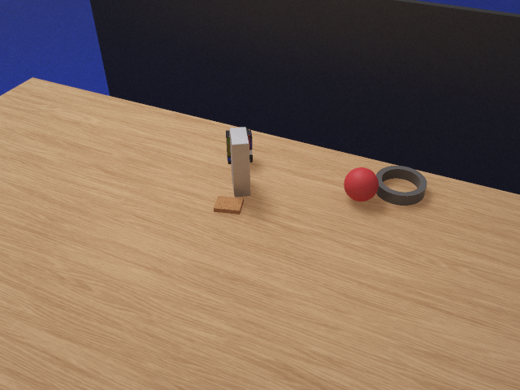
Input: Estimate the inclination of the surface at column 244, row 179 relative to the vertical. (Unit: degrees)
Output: 0 degrees
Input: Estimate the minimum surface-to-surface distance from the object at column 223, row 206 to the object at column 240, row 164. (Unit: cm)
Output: 1.1 centimeters
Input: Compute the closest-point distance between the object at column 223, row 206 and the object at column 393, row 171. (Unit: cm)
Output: 26.6 centimeters
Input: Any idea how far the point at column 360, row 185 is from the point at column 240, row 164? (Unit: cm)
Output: 23.2 centimeters
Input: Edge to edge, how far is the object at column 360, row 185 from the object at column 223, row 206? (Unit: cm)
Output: 19.8 centimeters
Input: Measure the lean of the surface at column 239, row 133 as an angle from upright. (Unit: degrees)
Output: 90 degrees
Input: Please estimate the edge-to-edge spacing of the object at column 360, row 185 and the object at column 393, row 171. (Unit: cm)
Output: 0.6 centimeters
